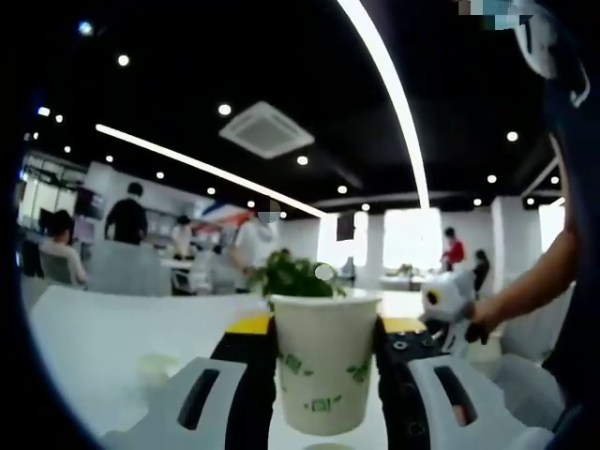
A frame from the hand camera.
Could you estimate how far pixel <428, 234> is from the camera in meters? Roughly is fine.
=> 4.9
What's the camera depth reading for pixel <278, 113> in meters? Roughly is fine.
=> 1.8
i need the depth for the upright paper cup at <324, 361>
I need it in meters. Roughly is fine.
=> 0.1
What's the camera depth reading for pixel <238, 218> in meters? Roughly is fine.
=> 5.8
Depth of pixel <243, 134> from the viewer in meters? Roughly is fine.
=> 2.2
Figure out the depth difference between pixel <283, 222> and the closer pixel <311, 175>
I need it in meters. Roughly is fine.
=> 3.5
Guess how far pixel <428, 217> is from the lens. I need it in meters. Roughly is fine.
=> 5.0
